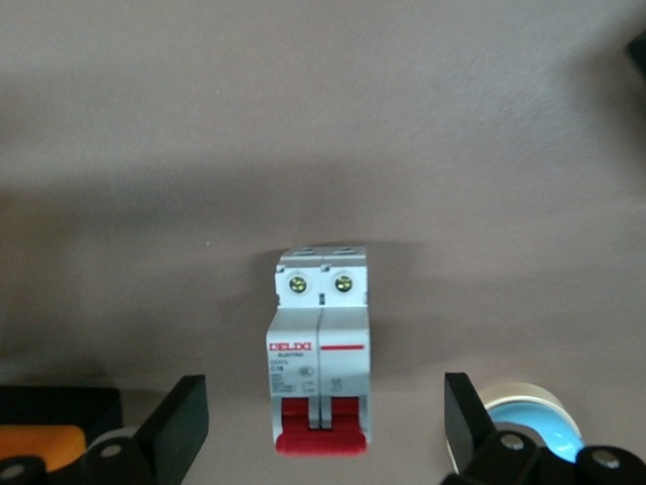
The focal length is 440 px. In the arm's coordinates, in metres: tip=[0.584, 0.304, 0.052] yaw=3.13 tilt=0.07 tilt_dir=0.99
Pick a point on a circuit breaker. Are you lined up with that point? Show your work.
Circuit breaker: pixel (321, 349)
Going straight down, the gripper lands at: (325, 385)
Gap right in the picture ≈ 0.000 m
Gap up in the picture ≈ 0.017 m
Picture right, in the arm's axes = (cos(yaw), sin(yaw)) = (cos(3.13), sin(3.13)) = (-1.000, 0.012)
Picture up, in the arm's axes = (-sin(yaw), cos(yaw)) = (-0.012, -1.000)
Move = gap right × picture right + gap up × picture up = 0.000 × (-1.000, 0.012) + 0.017 × (-0.012, -1.000) = (0.000, -0.017) m
Target = tip + move = (0.584, 0.304) + (0.000, -0.017) = (0.584, 0.287) m
Distance to move = √(0.000² + (-0.017)²) = 0.017 m
Lined up (within 0.02 m)? 0.017 < 0.02, so yes
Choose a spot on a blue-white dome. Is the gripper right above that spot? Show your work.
Blue-white dome: pixel (534, 422)
Going straight down, the gripper lands at: (325, 385)
Gap right in the picture ≈ 0.092 m
Gap up in the picture ≈ -0.038 m
Picture right, in the arm's axes = (cos(yaw), sin(yaw)) = (cos(3.13), sin(3.13)) = (-1.000, 0.012)
Picture up, in the arm's axes = (-sin(yaw), cos(yaw)) = (-0.012, -1.000)
Move = gap right × picture right + gap up × picture up = 0.092 × (-1.000, 0.012) + (-0.038) × (-0.012, -1.000) = (-0.092, 0.039) m
Target = tip + move = (0.584, 0.304) + (-0.092, 0.039) = (0.492, 0.343) m
Distance to move = √((-0.092)² + 0.039²) = 0.100 m
Lined up (within 0.02 m)? 0.100 ≥ 0.02, so no
